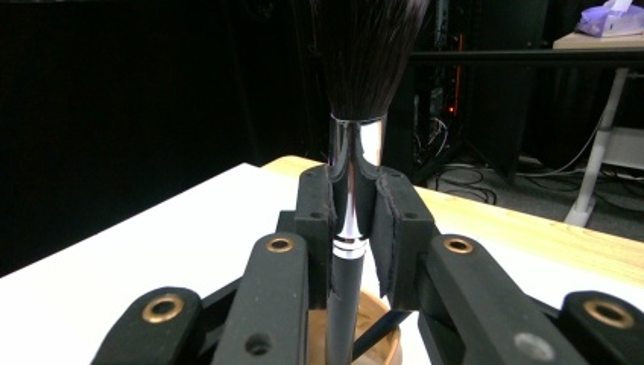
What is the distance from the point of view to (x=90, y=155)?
96.6 cm

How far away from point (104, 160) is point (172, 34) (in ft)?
1.507

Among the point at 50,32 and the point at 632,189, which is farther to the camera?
the point at 632,189

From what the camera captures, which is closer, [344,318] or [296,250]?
[296,250]

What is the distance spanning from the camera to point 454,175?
72.47 inches

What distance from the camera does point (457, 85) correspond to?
178.9 centimetres

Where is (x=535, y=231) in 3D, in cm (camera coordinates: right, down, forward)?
(23.0, 5.3, 35.3)

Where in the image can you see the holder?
[377, 353]

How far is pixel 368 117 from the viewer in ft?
0.265

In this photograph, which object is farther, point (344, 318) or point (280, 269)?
point (344, 318)

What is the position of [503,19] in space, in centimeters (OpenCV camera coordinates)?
(76.0, -68.0, 136.5)

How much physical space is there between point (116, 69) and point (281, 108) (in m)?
0.666

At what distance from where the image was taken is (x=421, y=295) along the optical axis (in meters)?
0.074

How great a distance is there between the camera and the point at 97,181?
99.7 centimetres

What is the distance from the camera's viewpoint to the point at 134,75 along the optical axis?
3.323 feet

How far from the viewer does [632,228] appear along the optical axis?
1.293 metres

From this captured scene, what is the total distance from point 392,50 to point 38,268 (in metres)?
0.488

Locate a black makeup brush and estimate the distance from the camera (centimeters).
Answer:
(353, 175), 8.8 centimeters

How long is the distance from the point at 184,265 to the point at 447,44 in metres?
1.808
